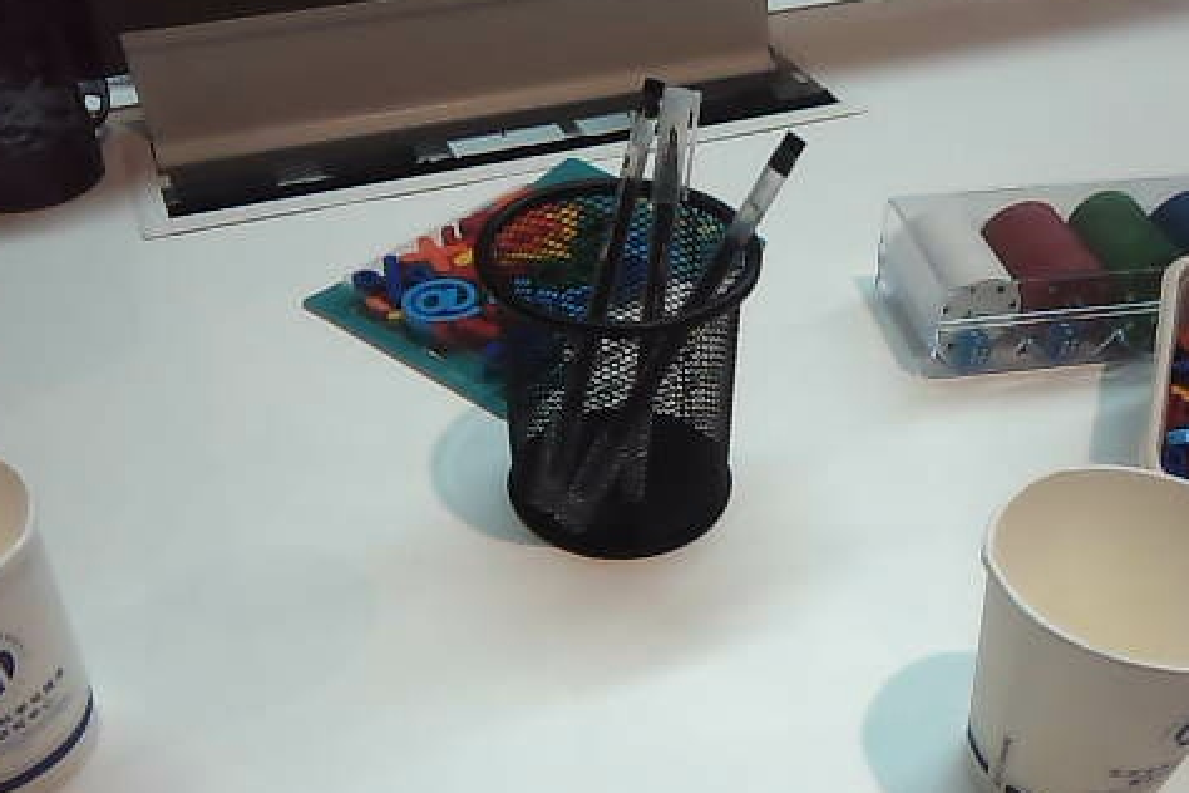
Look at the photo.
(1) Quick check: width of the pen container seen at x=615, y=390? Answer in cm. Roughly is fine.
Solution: 7
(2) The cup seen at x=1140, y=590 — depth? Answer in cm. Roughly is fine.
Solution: 32
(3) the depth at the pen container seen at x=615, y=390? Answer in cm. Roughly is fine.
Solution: 35
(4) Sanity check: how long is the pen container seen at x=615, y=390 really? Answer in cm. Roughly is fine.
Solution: 12
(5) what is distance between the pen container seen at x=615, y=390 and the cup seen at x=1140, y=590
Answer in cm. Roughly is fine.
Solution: 16
